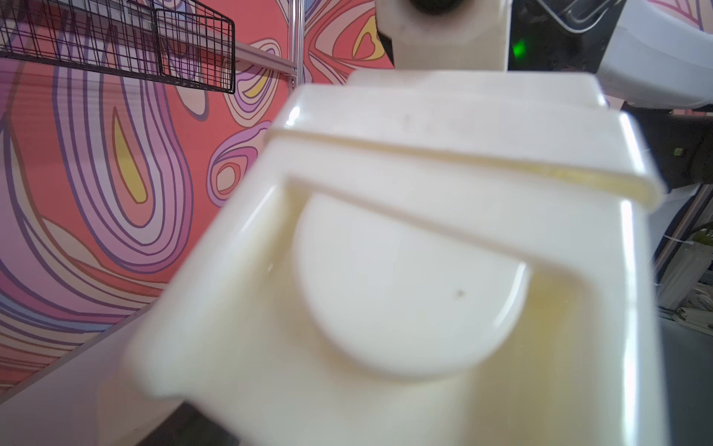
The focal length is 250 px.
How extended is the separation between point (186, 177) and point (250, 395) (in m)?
0.595

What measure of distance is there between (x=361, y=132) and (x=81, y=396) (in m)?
0.511

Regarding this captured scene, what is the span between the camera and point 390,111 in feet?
0.217

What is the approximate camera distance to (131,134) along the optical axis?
422 millimetres

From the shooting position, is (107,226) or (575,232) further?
(107,226)

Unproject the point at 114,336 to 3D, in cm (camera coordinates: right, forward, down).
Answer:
(-40.6, 41.3, 18.2)

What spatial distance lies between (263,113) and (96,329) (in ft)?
1.839

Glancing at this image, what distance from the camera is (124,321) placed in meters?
0.454

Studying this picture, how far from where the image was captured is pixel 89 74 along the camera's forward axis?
0.360 meters

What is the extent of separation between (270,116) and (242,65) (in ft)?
0.473

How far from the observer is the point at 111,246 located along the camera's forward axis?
1.394 ft

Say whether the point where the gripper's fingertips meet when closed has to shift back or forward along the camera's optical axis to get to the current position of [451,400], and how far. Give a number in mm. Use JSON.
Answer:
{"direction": "back", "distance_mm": 45}

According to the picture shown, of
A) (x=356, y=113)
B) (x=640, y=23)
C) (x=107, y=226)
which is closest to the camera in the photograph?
(x=356, y=113)

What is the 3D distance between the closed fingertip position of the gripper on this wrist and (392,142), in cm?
7.7

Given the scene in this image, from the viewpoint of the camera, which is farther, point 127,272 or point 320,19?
point 320,19

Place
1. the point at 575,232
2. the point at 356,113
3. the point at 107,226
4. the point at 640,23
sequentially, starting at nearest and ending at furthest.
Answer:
the point at 575,232, the point at 356,113, the point at 640,23, the point at 107,226

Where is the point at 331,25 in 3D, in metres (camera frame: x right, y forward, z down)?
(-0.075, 0.694, -0.507)

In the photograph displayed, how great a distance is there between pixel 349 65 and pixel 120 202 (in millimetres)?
610

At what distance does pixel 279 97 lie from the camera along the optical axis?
74.5 centimetres

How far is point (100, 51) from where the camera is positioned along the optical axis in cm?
34.7

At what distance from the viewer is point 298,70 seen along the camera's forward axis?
75.1 cm

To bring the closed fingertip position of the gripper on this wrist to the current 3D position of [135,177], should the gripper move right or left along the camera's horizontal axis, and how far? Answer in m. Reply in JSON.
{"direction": "left", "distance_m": 0.393}

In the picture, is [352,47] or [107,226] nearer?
[107,226]

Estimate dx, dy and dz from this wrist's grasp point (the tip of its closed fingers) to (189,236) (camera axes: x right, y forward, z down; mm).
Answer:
(-377, 461, -13)

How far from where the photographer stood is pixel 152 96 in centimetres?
44.1

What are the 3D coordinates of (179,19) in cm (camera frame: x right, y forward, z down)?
(-27.1, 37.7, -28.3)

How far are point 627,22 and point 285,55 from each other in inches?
28.87
